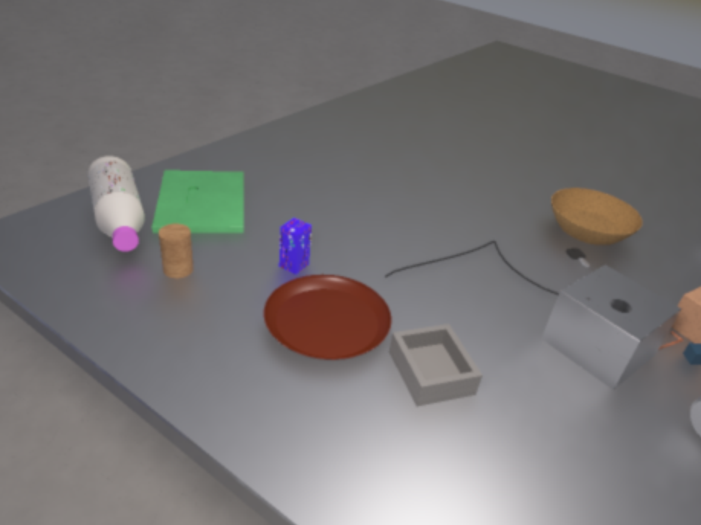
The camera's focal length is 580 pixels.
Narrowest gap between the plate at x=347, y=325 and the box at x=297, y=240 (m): 0.024m
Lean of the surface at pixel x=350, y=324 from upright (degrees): 90 degrees
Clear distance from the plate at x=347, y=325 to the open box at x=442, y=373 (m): 0.008m
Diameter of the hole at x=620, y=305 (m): 0.025m
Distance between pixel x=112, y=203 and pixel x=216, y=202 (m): 0.161m
